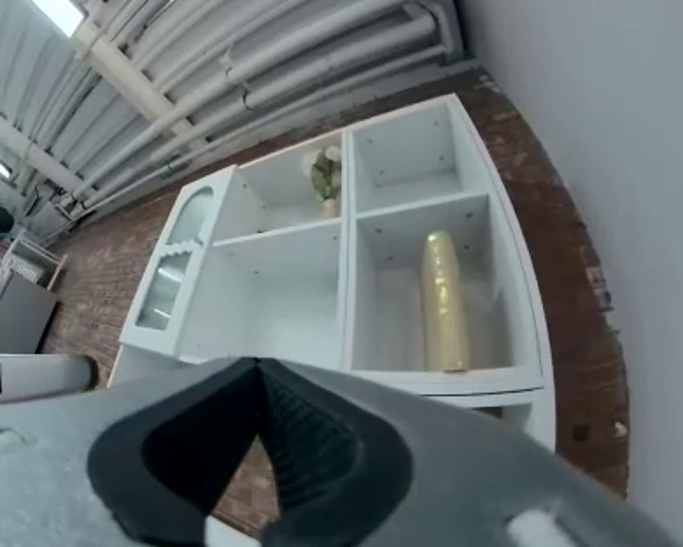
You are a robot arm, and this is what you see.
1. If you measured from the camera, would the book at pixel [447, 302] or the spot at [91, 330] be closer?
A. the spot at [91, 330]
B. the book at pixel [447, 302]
B
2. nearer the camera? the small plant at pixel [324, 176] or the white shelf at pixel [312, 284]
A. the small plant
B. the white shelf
A
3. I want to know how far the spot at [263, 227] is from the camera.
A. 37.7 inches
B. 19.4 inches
A
